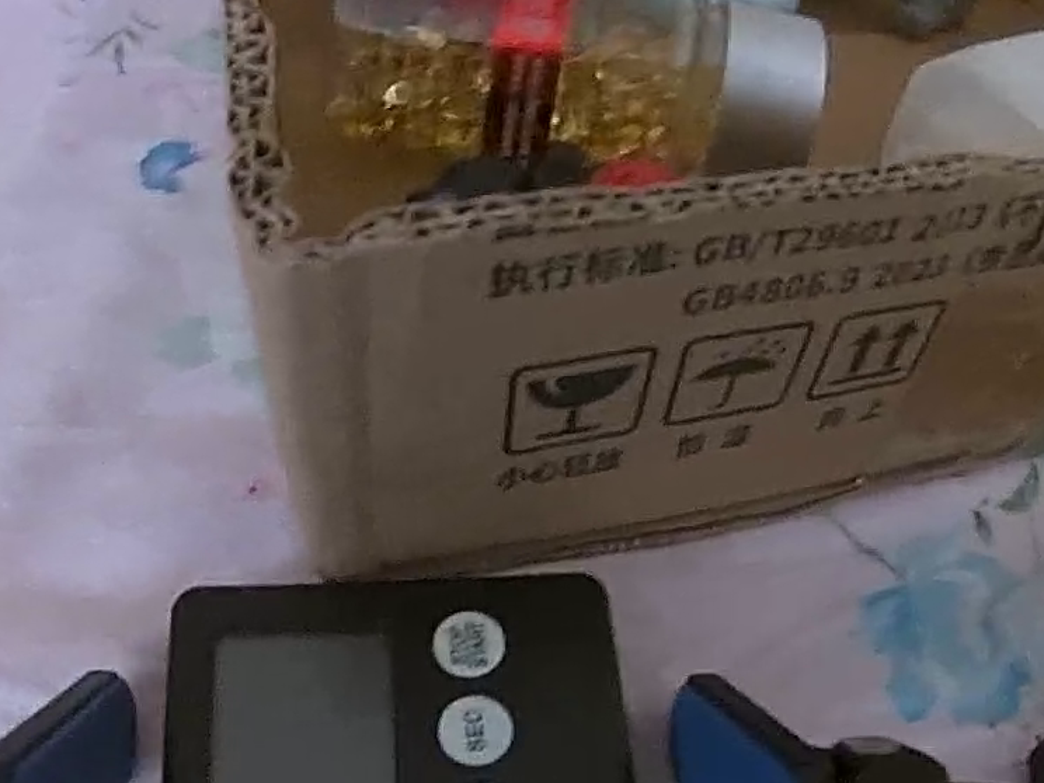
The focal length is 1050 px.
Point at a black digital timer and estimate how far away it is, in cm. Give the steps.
Location: (366, 744)
Edges: (164, 754), (628, 735)
Size in the image = sqrt((628 - 164)^2 + (754 - 735)^2) = 464 px
Actual size ≈ 6.7 cm
Depth = focal length * actual size / size in the image = 1050 * 6.7 / 464 = 15.2 cm
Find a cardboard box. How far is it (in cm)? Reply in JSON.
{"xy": [500, 378], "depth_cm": 13.0}
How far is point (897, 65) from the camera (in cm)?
24.2
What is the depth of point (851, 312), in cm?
13.4
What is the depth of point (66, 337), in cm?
19.9
